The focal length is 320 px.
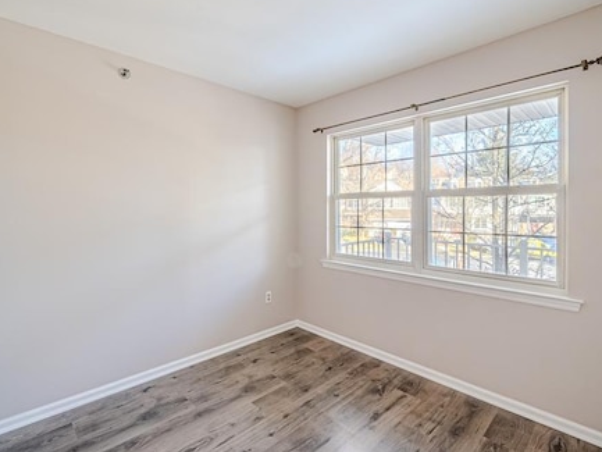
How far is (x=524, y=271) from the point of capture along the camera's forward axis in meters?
2.32

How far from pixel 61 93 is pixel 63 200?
725mm

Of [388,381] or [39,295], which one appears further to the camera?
[388,381]

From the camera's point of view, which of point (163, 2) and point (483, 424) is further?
point (483, 424)

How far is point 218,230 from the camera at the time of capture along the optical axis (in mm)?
2966

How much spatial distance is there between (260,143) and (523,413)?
2983 millimetres

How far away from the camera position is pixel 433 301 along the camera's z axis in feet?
8.79

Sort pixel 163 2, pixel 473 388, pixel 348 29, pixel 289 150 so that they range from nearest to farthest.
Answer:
pixel 163 2 < pixel 348 29 < pixel 473 388 < pixel 289 150

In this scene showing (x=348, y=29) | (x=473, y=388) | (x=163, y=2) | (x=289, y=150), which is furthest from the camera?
(x=289, y=150)

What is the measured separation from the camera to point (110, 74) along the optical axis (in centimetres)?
219

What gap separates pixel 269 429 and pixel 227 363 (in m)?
0.92

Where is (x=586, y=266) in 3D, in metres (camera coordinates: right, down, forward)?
(1.65, 0.22, 2.03)

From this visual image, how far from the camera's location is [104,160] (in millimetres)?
2205

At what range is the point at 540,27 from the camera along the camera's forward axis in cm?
210

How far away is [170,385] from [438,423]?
1901 millimetres

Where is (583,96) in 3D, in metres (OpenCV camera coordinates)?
(1.65, -0.78, 1.99)

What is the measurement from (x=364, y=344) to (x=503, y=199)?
1.73 meters

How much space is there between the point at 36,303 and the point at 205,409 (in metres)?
1.31

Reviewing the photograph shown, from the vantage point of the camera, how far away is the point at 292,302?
377 centimetres

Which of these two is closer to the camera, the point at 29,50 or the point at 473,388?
the point at 29,50

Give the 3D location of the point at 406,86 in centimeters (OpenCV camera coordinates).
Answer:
(89, -121, 275)

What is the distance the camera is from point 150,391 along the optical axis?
7.79ft

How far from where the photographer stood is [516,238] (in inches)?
92.3
